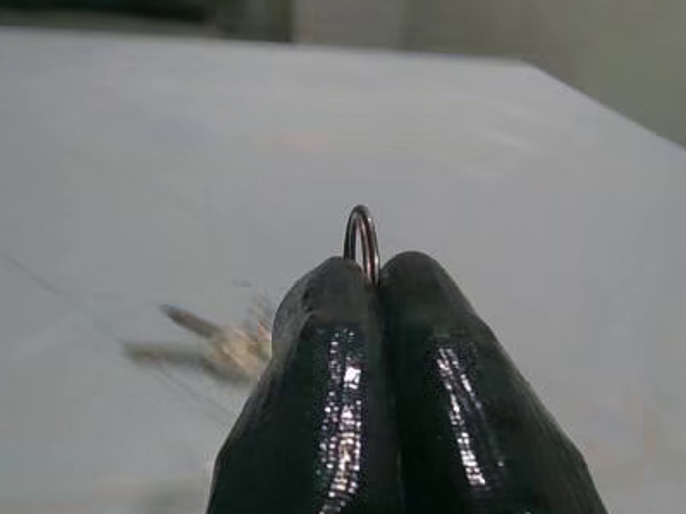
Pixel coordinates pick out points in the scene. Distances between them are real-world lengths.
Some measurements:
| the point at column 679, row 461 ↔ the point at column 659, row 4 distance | 33.1 inches |
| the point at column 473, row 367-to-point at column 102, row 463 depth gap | 6.0 inches |
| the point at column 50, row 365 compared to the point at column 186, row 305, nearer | The point at column 50, row 365 |
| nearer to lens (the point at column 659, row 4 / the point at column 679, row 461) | The point at column 679, row 461 |
